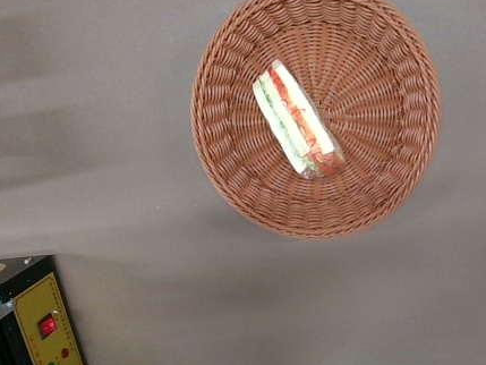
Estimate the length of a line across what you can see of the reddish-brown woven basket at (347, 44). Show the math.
Physical span ≈ 29.0 cm
Edges: (192, 108), (440, 108)
Span in the image = 440 - 192 = 248 px
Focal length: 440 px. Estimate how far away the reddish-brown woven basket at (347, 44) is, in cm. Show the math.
Distance = focal length · physical span / span in the image = 440 · 29.0 / 248 = 51.5 cm
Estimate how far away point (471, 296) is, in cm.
65.0
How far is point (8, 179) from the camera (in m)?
0.603
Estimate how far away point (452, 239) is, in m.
0.621
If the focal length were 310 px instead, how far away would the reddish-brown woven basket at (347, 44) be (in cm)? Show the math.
Distance = focal length · physical span / span in the image = 310 · 29.0 / 248 = 36.2 cm
